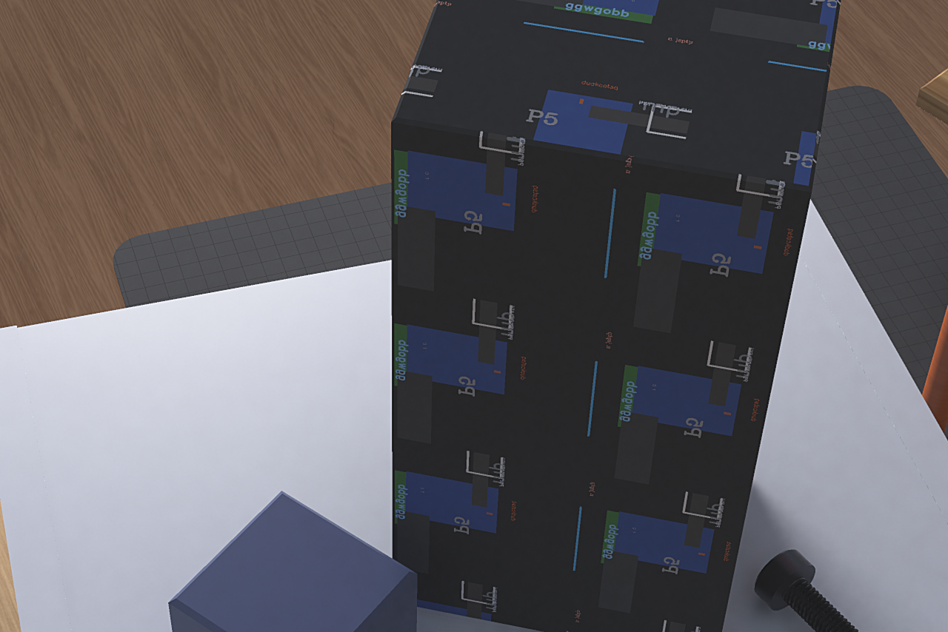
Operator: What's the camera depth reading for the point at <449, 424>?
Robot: 462 mm
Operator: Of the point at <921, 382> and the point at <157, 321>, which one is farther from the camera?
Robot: the point at <921, 382>
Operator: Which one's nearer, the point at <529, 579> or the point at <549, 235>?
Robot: the point at <549, 235>
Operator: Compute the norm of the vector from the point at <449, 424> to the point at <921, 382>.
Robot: 412 mm
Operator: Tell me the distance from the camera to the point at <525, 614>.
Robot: 509 mm
